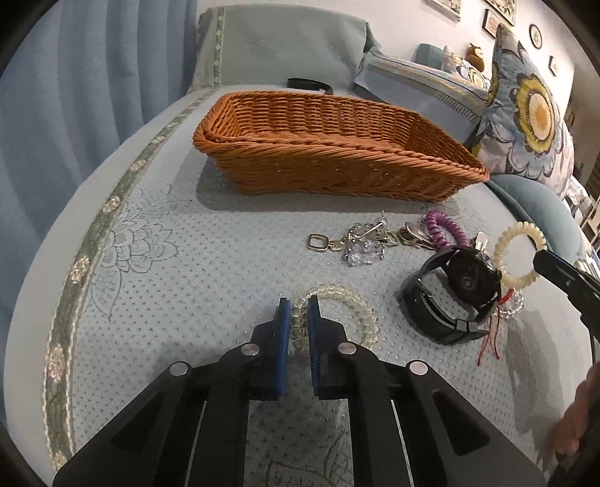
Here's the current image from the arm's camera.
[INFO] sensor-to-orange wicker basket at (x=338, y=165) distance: 7 in
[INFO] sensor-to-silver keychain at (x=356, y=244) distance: 7 in
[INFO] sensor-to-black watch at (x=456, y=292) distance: 6 in
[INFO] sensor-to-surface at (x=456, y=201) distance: 10 in
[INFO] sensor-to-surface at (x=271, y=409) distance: 4 in
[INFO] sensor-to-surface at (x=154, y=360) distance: 4 in
